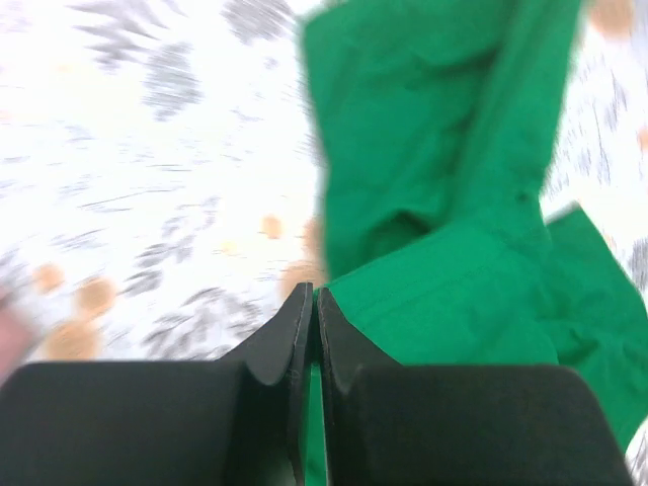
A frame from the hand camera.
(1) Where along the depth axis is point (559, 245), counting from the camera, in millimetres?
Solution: 320 millimetres
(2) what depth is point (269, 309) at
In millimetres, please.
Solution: 309 millimetres
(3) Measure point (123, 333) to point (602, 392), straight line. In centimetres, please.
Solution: 37.4 centimetres
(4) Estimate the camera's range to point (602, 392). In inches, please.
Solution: 12.1 inches
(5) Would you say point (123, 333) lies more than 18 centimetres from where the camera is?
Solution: Yes
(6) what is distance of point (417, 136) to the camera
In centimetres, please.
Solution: 33.1 centimetres
